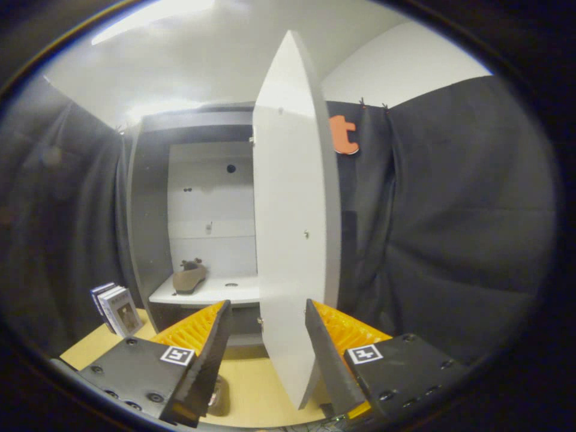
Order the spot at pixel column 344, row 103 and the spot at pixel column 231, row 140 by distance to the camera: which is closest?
spot at pixel column 231, row 140
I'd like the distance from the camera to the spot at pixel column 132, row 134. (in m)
0.876
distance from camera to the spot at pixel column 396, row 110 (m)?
0.906
